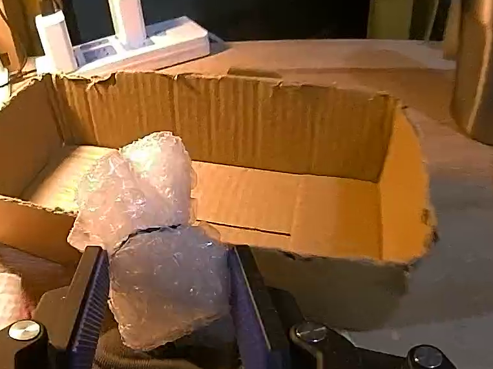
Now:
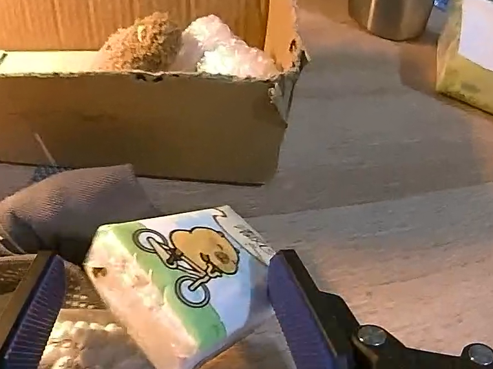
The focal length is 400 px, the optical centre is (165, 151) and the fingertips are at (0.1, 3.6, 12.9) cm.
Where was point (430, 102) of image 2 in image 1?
out of view
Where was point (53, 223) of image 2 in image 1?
[189, 341]
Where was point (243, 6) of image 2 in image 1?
[362, 127]
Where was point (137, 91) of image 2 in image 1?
[284, 265]
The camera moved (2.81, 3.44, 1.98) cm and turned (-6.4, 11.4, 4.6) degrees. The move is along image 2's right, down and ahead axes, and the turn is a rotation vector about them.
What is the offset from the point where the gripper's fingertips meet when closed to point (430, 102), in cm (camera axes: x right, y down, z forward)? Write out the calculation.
In image 1: out of view, so can't triangulate
Depth by eye: about 22.0 cm
Right of the camera: about 17.4 cm
Down from the camera: about -3.2 cm
From the fingertips = (right, down, depth) - fingertips = (17.4, -3.2, 22.0) - (0.1, 3.6, 12.9) = (17.3, -6.8, 9.1) cm
Between the fingers? no
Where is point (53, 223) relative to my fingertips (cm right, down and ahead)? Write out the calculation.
In image 1: (189, 341)
Lens distortion: too large to triangulate
Depth by eye: about 15.0 cm
Right of the camera: about -4.4 cm
Down from the camera: about 2.8 cm
From the fingertips = (right, down, depth) - fingertips = (-4.4, 2.8, 15.0) - (0.1, 3.6, 12.9) = (-4.5, -0.8, 2.1) cm
Between the fingers? no
